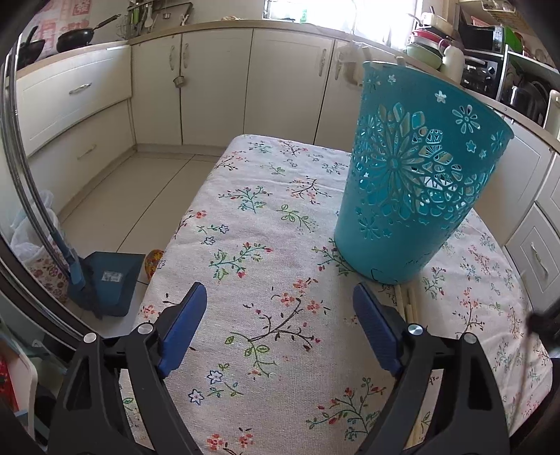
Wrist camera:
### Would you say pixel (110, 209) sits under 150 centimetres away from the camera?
yep

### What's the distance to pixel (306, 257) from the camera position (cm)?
That's 17.7 centimetres.

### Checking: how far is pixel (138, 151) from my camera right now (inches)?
I'd say 44.0 inches.

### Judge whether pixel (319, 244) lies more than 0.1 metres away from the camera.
yep

